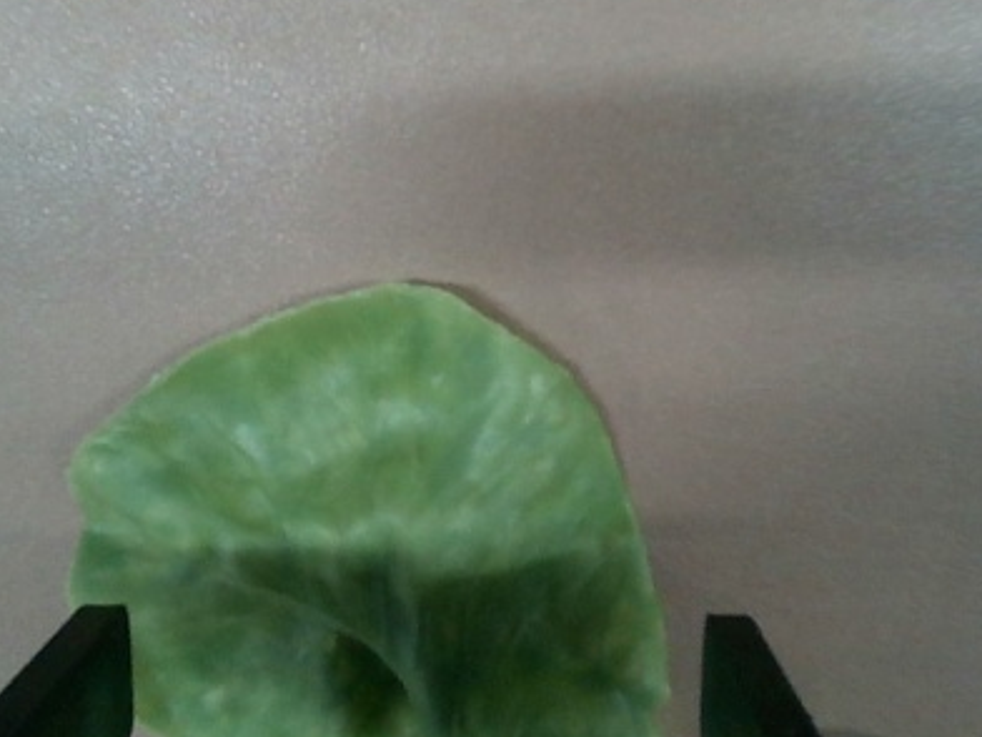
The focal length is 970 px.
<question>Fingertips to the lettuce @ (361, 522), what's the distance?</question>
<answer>0.025m</answer>
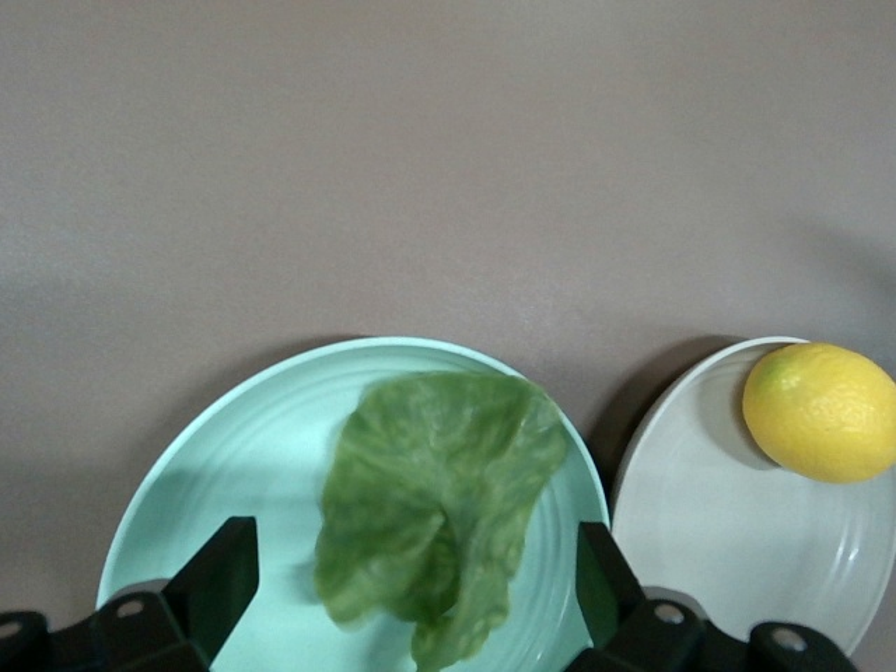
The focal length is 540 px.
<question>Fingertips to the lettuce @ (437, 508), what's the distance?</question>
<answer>0.048m</answer>
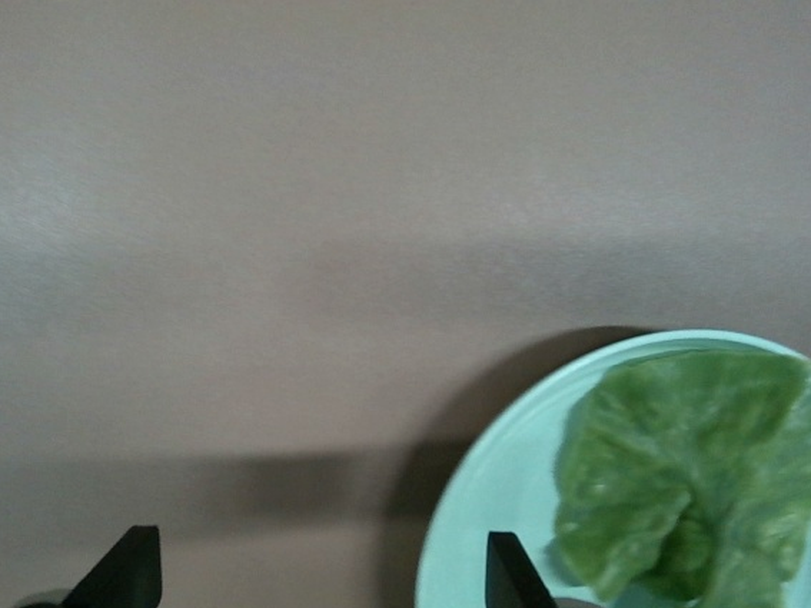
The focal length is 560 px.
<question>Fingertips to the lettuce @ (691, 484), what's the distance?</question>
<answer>0.142m</answer>
